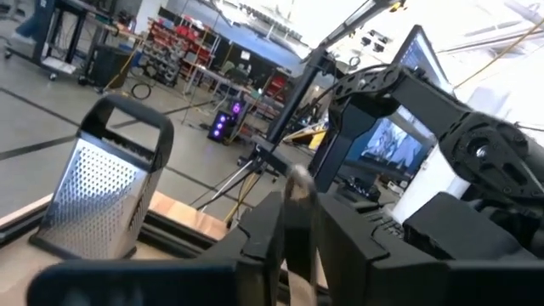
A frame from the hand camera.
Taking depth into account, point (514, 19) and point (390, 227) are three hundred sixty-two centimetres apart.
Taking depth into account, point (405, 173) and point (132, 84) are four hundred sixty-one centimetres apart.
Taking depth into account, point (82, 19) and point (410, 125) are four hundred twenty-one centimetres apart.
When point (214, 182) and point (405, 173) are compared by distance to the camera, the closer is point (405, 173).
